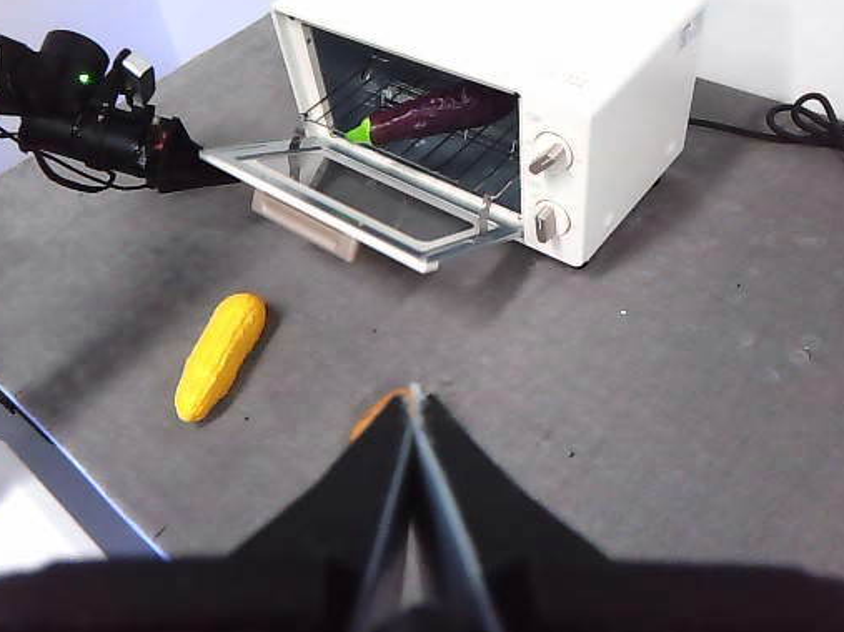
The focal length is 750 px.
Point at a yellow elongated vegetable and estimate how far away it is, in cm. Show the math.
Location: (230, 336)
Endpoints: (182, 419), (253, 295)
Size in the image = √((253 - 182)² + (419 - 295)²) = 143 px
Actual size ≈ 12.8 cm
Depth = focal length × actual size / size in the image = 750 × 12.8 / 143 = 67.1 cm
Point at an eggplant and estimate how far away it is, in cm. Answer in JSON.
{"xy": [463, 105], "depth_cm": 68.5}
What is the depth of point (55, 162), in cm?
83.9
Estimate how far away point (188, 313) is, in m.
0.744
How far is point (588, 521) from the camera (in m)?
0.561
